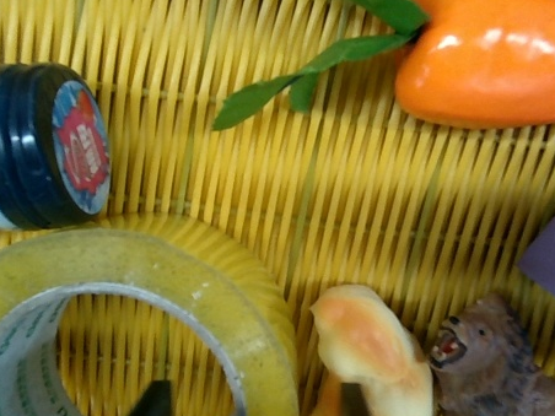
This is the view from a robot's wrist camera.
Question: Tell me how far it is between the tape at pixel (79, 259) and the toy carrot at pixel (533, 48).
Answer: Somewhere around 13.6 cm.

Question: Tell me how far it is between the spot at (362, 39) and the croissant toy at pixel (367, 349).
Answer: Somewhere around 9.9 cm.

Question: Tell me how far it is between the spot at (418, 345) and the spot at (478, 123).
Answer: Somewhere around 7.9 cm.

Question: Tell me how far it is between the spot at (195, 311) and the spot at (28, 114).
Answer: Somewhere around 6.7 cm.

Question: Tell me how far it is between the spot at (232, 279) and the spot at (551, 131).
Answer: Somewhere around 12.3 cm.

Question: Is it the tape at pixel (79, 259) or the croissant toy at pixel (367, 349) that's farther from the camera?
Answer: The croissant toy, I'd say.

